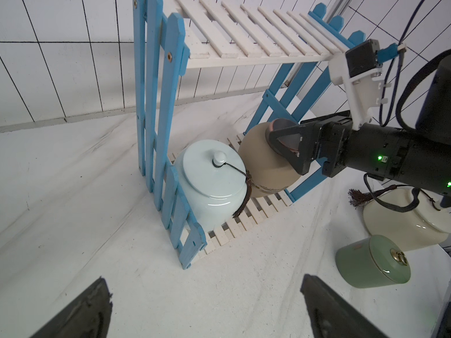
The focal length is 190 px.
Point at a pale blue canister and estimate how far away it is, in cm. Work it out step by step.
Pixel: (211, 187)
Edges: (196, 141), (231, 217)
Span in the image = sqrt((231 - 196)^2 + (217 - 141)^2) = 84 px
Real span ≈ 11.8 cm
Distance from the camera = focal length * real span / span in the image = 190 * 11.8 / 84 = 26.7 cm
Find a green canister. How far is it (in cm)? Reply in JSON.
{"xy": [365, 264], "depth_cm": 35.8}
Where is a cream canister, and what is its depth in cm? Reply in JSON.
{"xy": [408, 225], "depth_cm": 40.5}
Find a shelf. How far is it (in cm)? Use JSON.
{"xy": [151, 110], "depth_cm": 22.6}
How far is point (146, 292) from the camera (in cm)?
29.6
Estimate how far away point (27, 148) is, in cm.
35.5
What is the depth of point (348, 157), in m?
0.234
